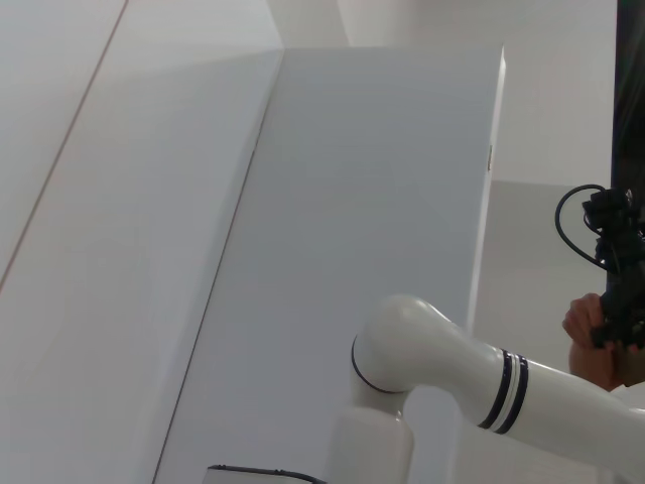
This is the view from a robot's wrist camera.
> What is the distance between the camera and the surface at column 572, row 102? Reply in plain English.
The distance between the lens and the surface at column 572, row 102 is 2.07 m.
> Could you estimate how far the surface at column 268, row 163 is from the camera? Reply in plain English.
Along the camera's viewing axis, the surface at column 268, row 163 is 1.02 m out.
> If you measured straight from the surface at column 243, row 460 to the surface at column 572, row 102 with a ruler, what would you get? Reply in plain English.
The surface at column 243, row 460 and the surface at column 572, row 102 sit about 1.73 m from each other.
> How much larger is the depth of the surface at column 506, row 229 than that of the surface at column 202, row 192? Reply in plain English.
Taking the surface at column 202, row 192 as the reference, the surface at column 506, row 229 is farther away by 1.09 m.
> Give an estimate of the distance between the surface at column 563, row 16 and the surface at column 202, row 192. Reply in plain English.
As the crow flies, the surface at column 563, row 16 to the surface at column 202, row 192 is 1.82 m.
> Please tell me the depth of the surface at column 523, row 183 as seen from the camera. Reply in plain English.
The camera is separated from the surface at column 523, row 183 by 2.03 m.
> Could you estimate how much farther the surface at column 563, row 16 is from the camera than the surface at column 243, row 460? Reply in plain English.
Along the viewing axis, the surface at column 563, row 16 lies beyond the surface at column 243, row 460 by 1.35 m.
